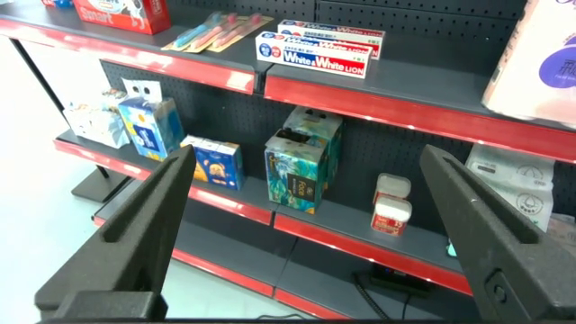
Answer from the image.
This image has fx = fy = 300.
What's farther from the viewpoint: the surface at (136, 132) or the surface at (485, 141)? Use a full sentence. Between the surface at (136, 132) and the surface at (485, 141), the more distant from the lens is the surface at (136, 132).
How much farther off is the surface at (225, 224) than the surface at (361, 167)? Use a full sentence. Along the optical axis, the surface at (225, 224) is offset behind the surface at (361, 167) by 28.2 centimetres.
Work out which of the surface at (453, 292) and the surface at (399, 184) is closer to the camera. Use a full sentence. The surface at (453, 292) and the surface at (399, 184) differ in depth, and the closer of them is the surface at (399, 184).
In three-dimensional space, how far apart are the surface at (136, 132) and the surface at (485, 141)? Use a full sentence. The surface at (485, 141) lies at a distance from the surface at (136, 132) of about 82.4 centimetres.
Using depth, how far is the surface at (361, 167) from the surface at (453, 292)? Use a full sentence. The direct distance between the surface at (361, 167) and the surface at (453, 292) works out to 53.4 centimetres.
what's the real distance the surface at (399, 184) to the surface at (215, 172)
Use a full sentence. Measured point to point, the surface at (399, 184) and the surface at (215, 172) are 47.7 centimetres apart.
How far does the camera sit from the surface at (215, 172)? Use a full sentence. The camera sees the surface at (215, 172) at a depth of 79.1 centimetres.
